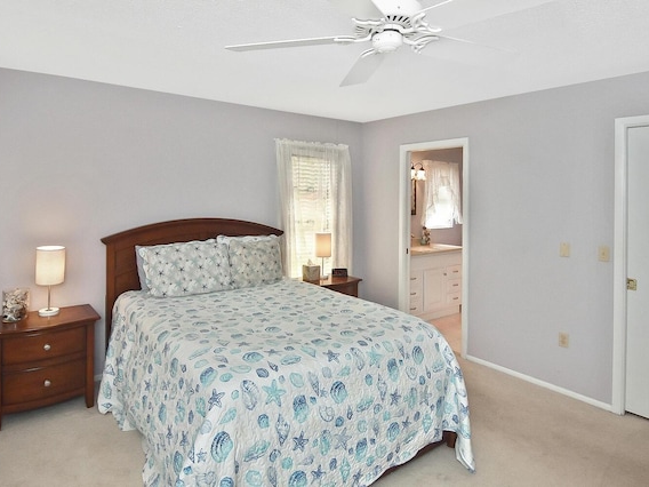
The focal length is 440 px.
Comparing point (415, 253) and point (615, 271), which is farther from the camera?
point (415, 253)

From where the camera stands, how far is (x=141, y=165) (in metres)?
3.67

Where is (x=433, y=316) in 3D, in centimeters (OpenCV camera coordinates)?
(133, 89, 539)

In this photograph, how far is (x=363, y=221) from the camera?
17.1 feet

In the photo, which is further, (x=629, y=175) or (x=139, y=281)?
(x=139, y=281)

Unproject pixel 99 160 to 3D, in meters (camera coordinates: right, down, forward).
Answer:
(-1.75, -0.65, 3.48)

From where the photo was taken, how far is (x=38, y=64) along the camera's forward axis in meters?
3.01

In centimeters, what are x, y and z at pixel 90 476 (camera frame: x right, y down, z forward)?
(-125, 124, 238)

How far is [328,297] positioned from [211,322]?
0.95 meters

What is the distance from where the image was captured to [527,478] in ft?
7.73

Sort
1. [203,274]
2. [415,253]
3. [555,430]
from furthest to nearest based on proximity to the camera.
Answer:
[415,253]
[203,274]
[555,430]

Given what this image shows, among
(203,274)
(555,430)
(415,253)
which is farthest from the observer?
(415,253)

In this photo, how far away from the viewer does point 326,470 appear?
207 cm

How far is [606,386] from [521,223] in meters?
1.36

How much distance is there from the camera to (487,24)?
7.21ft

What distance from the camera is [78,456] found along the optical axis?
2.56 m

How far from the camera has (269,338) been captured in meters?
2.39

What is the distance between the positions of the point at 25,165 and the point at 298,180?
2.34m

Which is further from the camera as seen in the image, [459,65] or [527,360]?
[527,360]

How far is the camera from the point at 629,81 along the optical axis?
9.84 feet

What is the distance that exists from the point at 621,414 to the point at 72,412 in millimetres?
3819

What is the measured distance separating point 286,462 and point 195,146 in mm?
2867

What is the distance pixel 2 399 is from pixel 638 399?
4.22m
